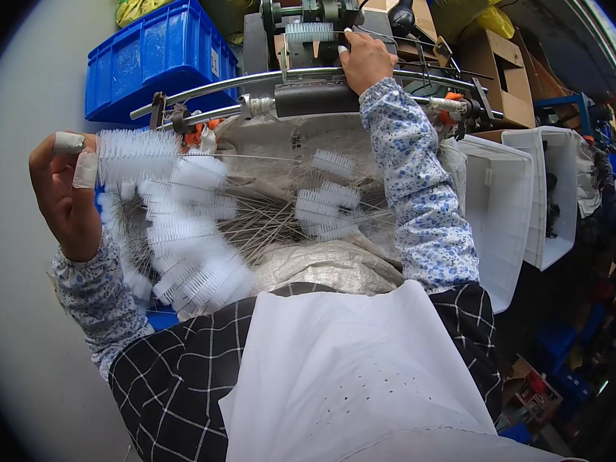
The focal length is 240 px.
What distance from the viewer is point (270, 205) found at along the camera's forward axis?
0.448 metres

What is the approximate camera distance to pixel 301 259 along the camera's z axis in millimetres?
376

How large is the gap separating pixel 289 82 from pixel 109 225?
67.0 cm

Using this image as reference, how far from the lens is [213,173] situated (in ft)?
1.025

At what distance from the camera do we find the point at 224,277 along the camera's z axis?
1.076 feet

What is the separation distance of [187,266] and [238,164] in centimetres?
20.1

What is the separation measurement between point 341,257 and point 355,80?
0.265 m

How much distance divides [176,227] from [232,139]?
0.185 m

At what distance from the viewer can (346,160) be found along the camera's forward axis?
42.2 centimetres

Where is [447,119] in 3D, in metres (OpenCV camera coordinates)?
(0.271, -0.222, 0.369)

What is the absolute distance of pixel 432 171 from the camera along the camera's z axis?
0.253m

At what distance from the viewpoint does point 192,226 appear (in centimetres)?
33.9

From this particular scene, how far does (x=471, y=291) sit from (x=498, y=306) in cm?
80.4

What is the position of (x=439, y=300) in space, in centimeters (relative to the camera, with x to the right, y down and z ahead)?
(13.3, 7.0, 20.6)

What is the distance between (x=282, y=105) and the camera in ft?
0.929

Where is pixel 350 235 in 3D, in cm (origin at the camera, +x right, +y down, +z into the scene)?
(7.6, 0.8, 42.5)

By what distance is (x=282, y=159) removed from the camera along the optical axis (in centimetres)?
41.9
